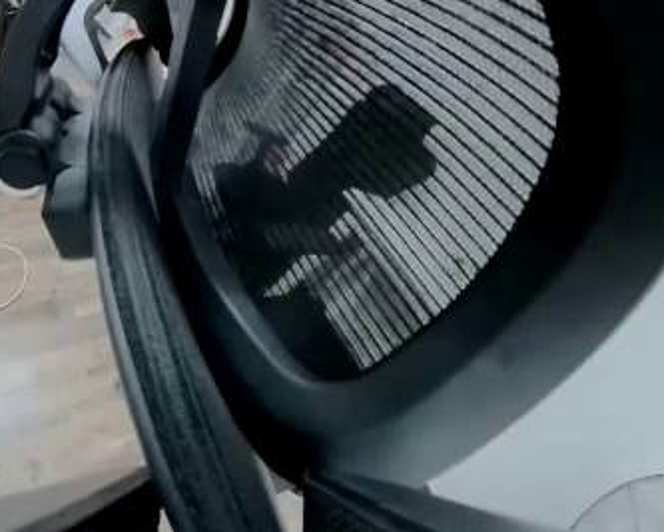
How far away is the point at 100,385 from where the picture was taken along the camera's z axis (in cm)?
65.6

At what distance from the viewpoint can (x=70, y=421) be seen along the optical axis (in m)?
0.529

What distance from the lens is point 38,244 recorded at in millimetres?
746

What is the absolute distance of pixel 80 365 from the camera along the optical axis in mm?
641

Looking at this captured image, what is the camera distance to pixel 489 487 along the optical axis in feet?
4.051

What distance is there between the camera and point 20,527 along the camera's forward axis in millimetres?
23

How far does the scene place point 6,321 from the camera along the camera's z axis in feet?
1.734

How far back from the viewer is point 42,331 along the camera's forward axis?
60.4cm

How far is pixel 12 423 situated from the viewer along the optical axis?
15.91 inches
